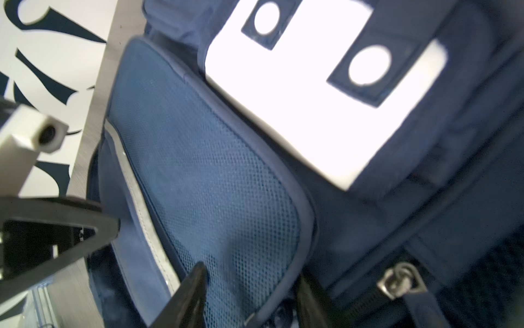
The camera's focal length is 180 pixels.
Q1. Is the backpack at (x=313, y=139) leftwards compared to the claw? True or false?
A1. false

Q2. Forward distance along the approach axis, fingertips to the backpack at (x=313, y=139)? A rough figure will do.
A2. ~2 cm

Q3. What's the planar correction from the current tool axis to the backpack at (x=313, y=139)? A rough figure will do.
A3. right: 3 cm / up: 6 cm

